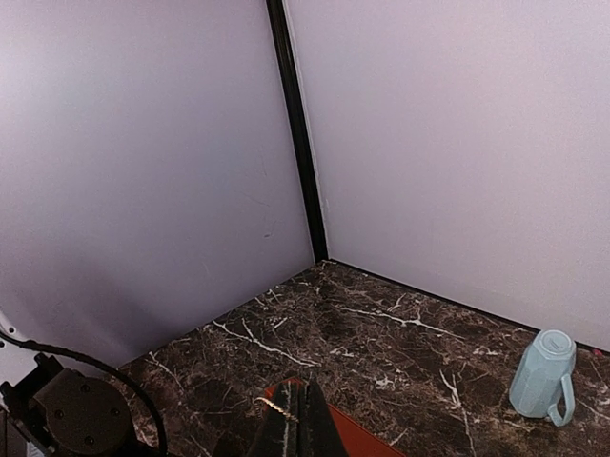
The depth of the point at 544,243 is 44 centimeters.
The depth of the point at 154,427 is 43 centimeters.
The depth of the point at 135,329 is 65 centimeters.
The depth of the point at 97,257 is 58 centimeters.
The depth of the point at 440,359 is 47 centimeters.
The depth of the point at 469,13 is 40 centimeters.
